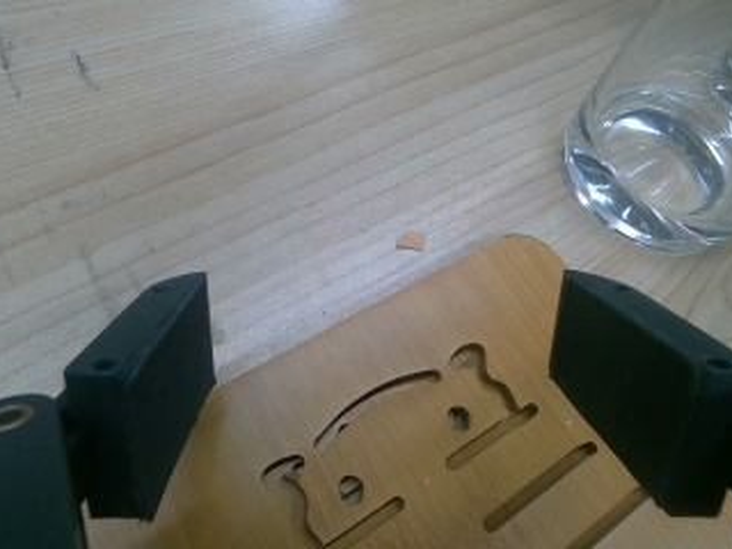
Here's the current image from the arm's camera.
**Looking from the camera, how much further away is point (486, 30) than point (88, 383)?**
13.8 cm

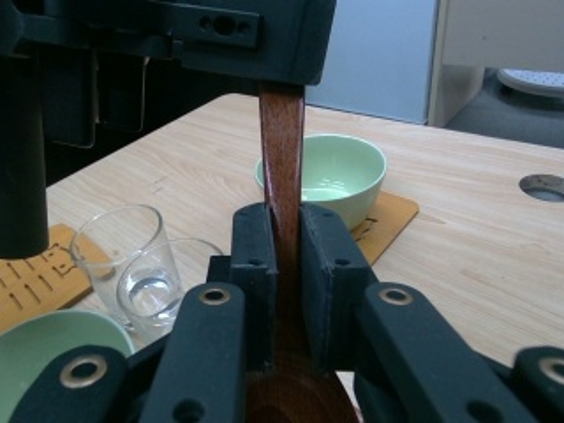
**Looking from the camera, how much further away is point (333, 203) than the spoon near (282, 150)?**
22.4 cm

